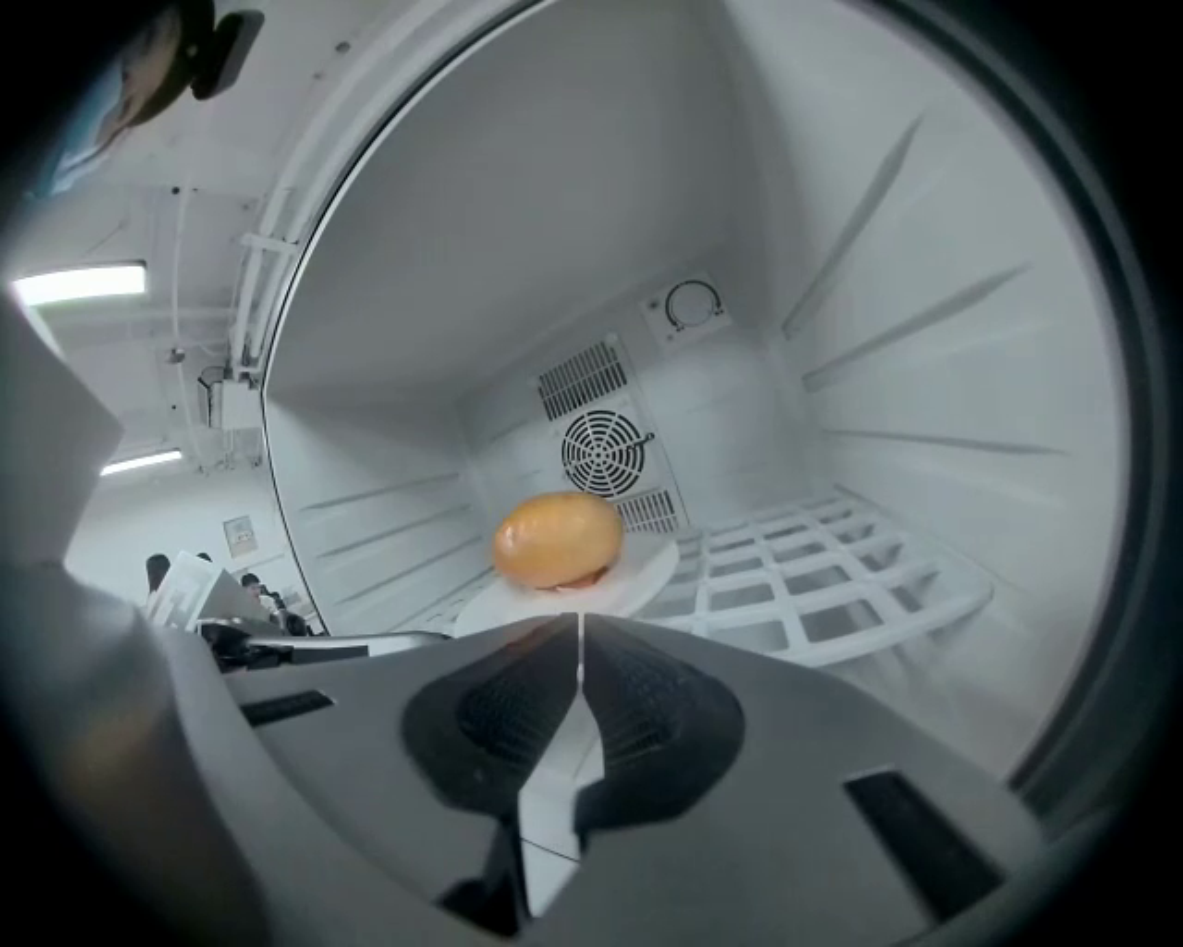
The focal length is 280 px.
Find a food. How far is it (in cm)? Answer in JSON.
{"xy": [564, 541], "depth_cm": 15.7}
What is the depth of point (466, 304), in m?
0.177
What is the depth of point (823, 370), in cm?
13.0
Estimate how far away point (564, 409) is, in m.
0.267
